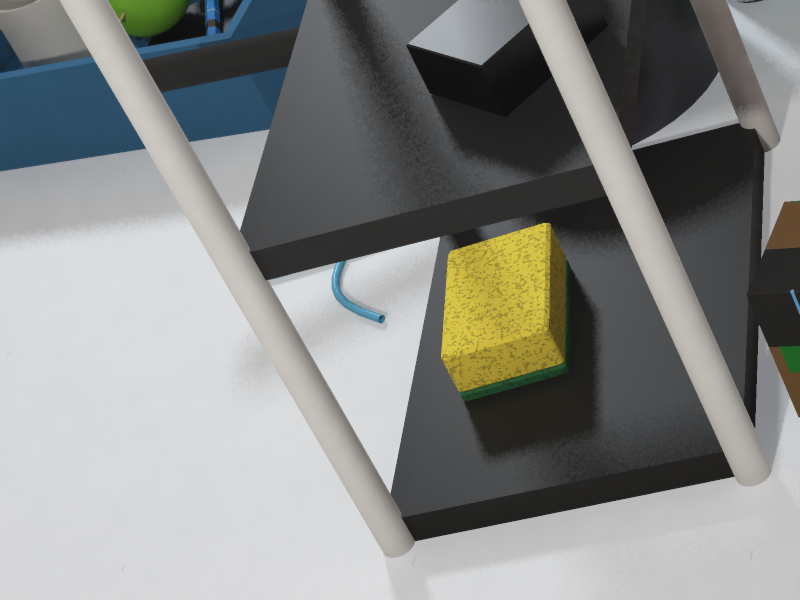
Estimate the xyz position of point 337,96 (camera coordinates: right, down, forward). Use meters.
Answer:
(-0.031, -0.100, 1.198)

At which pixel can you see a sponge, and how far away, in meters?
(507, 312), 1.261 meters

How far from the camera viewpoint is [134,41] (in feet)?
5.832

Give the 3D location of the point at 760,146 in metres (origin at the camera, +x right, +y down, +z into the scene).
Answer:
(0.202, -0.086, 1.357)

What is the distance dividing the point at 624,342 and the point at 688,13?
0.817ft

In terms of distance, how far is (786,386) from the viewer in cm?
117.4

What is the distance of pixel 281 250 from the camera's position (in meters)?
1.120

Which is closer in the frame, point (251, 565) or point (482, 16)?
point (482, 16)

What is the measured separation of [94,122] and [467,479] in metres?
0.535

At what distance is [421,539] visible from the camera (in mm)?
1232

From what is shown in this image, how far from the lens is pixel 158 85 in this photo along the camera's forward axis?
1.470 m

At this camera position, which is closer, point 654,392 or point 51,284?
point 654,392

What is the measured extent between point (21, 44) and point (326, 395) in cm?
63.1

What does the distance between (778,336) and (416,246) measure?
33.3cm

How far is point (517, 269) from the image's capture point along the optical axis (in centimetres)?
128.6

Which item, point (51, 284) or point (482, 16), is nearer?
point (482, 16)

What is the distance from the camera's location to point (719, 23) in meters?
1.314

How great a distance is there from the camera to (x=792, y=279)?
1134 mm
